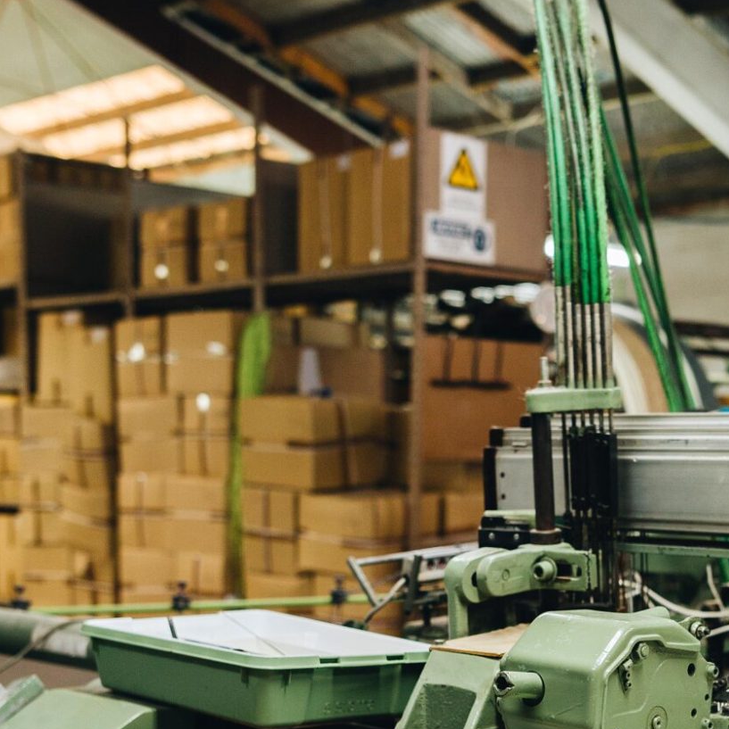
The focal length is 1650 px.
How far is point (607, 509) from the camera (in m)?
2.047
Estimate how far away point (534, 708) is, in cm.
168.0
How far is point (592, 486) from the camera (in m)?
2.046
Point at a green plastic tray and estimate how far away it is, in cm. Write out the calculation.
Pixel: (257, 667)
Opposite edges: (96, 654), (418, 676)
Size in the image = √((418 - 96)² + (676 - 654)²) = 323 px
True size ≈ 39.3 cm
Depth = focal length × true size / size in the image = 1650 × 39.3 / 323 = 200.8 cm
